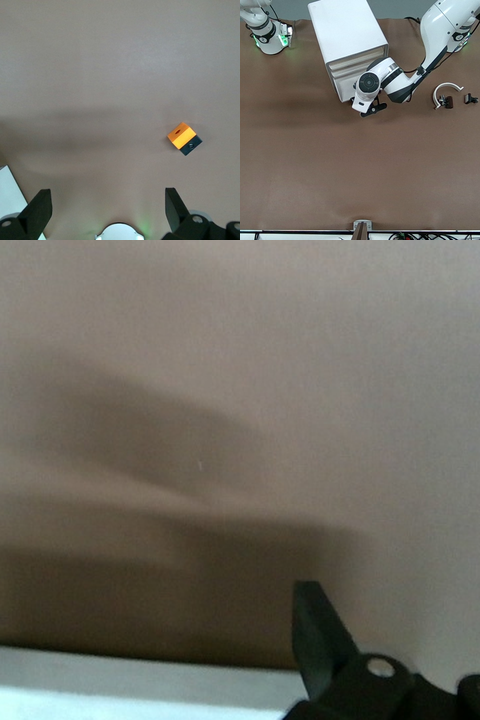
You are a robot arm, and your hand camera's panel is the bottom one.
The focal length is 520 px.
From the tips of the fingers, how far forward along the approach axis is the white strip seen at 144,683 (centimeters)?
7.6 centimeters
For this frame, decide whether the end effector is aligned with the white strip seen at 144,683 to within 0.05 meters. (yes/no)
no
